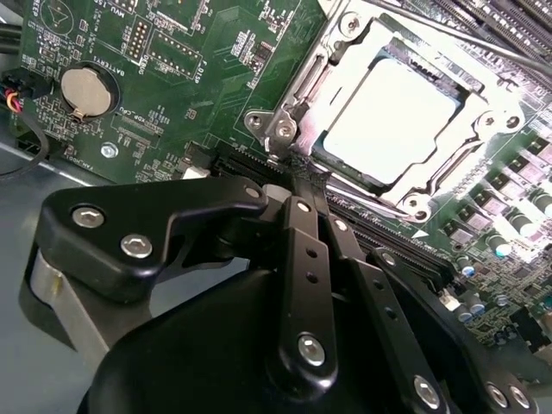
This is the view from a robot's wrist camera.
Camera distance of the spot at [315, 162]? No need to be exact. 15 centimeters from the camera.
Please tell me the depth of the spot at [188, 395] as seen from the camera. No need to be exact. The spot at [188, 395] sits about 5 centimeters away.
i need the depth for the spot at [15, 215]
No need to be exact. It's about 13 centimeters away.
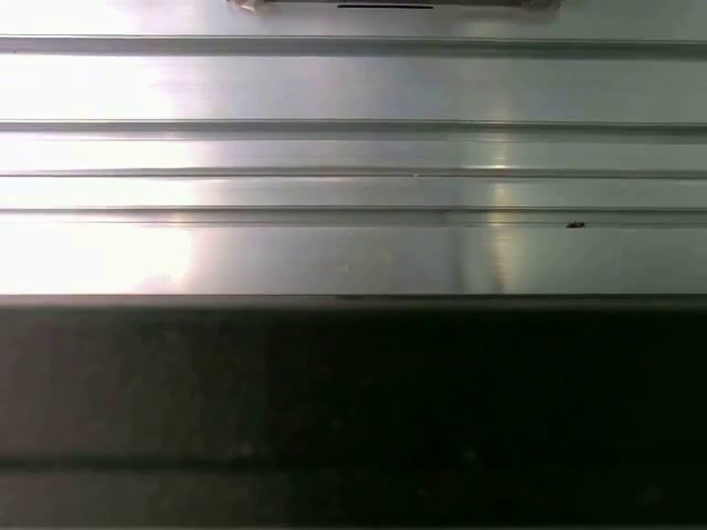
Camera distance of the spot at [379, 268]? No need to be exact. 22 centimeters from the camera.
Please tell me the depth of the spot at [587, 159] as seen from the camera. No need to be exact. The spot at [587, 159] sits about 21 centimeters away.
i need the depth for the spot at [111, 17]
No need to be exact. It's about 20 centimeters away.
